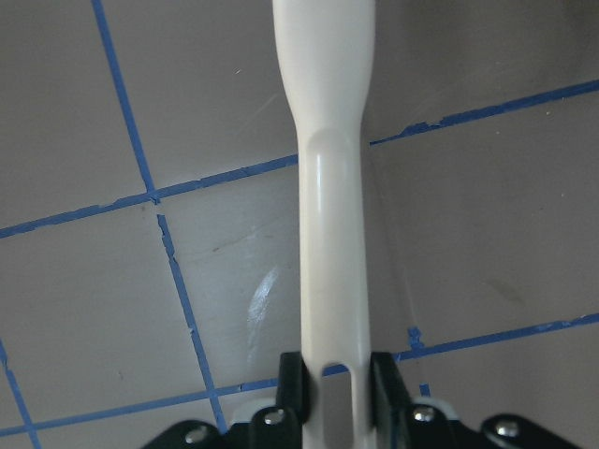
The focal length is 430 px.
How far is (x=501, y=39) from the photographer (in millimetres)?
418

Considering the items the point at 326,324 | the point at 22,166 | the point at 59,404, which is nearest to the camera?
the point at 326,324

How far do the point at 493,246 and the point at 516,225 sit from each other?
3.0 centimetres

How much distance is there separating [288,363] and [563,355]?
442mm

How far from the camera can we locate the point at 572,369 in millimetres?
471

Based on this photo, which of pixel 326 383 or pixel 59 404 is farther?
pixel 59 404

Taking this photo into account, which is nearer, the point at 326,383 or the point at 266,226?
the point at 326,383

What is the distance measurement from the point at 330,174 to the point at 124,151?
38.4 cm

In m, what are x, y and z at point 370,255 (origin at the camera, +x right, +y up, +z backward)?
(0.073, -0.032, -0.465)

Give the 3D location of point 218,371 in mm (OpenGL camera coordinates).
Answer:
(-97, -169, -504)

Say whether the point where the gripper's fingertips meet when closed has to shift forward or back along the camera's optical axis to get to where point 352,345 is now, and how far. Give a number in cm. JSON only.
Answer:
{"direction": "back", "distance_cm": 2.2}

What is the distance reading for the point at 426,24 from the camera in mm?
421

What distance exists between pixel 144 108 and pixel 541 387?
525mm

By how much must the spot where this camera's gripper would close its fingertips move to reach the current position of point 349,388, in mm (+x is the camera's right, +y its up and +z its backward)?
(5, -1, 5)

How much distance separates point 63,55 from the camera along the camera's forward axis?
0.452m

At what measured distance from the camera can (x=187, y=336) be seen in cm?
49.9

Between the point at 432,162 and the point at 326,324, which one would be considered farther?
the point at 432,162

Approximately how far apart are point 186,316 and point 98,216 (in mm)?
148

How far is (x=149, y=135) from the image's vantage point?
0.461 metres

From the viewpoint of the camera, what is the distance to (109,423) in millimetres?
528

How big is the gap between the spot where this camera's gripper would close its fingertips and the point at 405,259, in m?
0.319

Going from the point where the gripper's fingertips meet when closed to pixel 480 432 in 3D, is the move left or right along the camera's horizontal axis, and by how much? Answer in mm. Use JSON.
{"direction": "right", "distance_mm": 34}

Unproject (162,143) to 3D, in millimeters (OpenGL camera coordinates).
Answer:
(-148, 88, -461)

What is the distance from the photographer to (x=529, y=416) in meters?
0.485

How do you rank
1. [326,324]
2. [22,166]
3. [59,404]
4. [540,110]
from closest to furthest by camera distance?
[326,324], [540,110], [22,166], [59,404]

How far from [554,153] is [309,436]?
410 millimetres

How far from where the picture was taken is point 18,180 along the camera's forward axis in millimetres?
481
